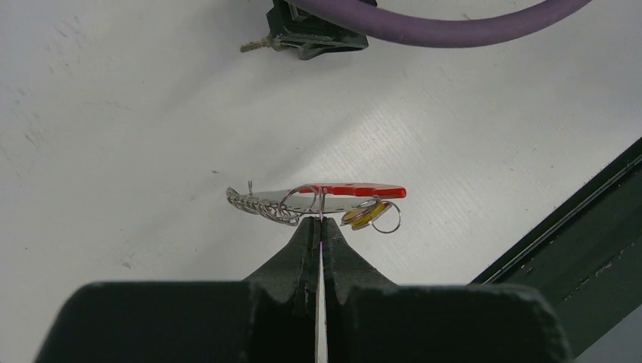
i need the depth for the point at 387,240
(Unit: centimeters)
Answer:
I'd estimate 35.9 centimeters.
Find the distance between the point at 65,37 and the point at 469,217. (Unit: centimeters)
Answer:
Just about 46.4 centimeters.
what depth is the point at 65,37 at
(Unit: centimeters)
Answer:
The camera is 32.8 centimeters from the point at 65,37.
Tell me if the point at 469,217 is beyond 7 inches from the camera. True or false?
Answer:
true
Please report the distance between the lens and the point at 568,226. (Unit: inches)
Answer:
About 14.9 inches from the camera.
